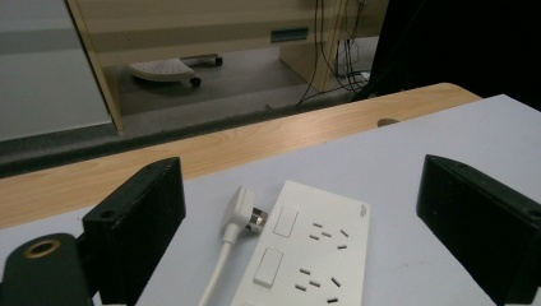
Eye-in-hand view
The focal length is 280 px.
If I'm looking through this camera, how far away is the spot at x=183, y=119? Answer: I'd say 1.44 metres.
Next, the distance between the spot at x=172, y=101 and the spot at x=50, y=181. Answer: Approximately 1.33 metres.
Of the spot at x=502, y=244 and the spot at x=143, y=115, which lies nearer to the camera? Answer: Pretty sure it's the spot at x=502, y=244.
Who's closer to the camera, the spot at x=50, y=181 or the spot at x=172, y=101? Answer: I'd say the spot at x=50, y=181.
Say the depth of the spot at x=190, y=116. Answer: Looks like 1.46 metres.
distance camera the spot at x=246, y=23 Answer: That's 1.28 metres.
